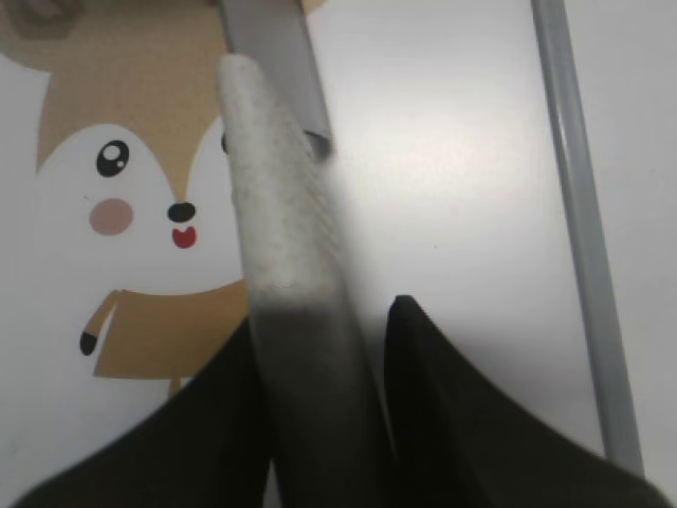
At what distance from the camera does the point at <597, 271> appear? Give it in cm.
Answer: Roughly 13.3 cm
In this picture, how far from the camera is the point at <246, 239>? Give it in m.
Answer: Roughly 0.099 m
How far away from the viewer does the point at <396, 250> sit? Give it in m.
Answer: Roughly 0.143 m
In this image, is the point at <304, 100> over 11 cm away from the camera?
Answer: Yes
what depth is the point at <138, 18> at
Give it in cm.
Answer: Roughly 16.3 cm
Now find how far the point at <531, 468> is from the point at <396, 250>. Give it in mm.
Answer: Roughly 85 mm
